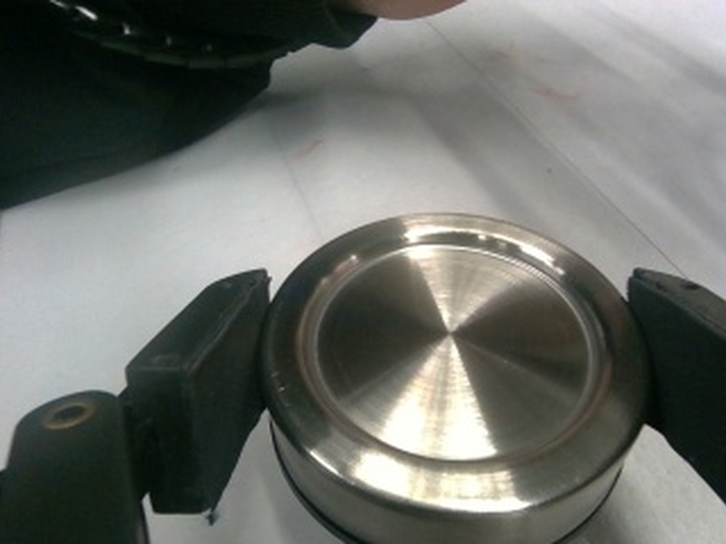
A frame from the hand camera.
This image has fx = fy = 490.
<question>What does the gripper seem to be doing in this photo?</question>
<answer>Grasping a round object</answer>
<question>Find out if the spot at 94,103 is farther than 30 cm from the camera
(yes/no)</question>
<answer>No</answer>
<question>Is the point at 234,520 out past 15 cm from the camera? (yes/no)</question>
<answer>No</answer>
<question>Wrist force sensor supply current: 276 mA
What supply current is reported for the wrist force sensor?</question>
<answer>276 mA</answer>
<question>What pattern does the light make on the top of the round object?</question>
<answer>Light and dark wedges fan out from the centre of its top.</answer>
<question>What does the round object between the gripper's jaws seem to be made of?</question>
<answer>Shiny metal, likely steel</answer>
